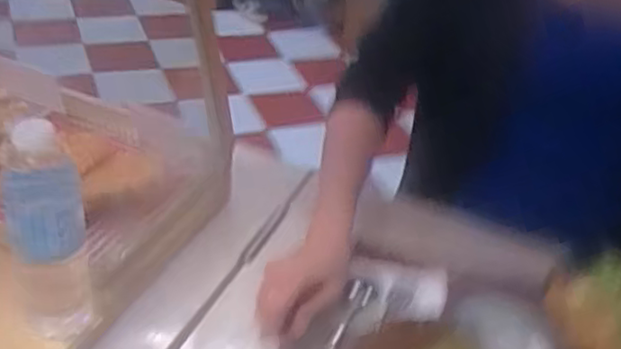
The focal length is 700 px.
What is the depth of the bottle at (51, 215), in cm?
58.4
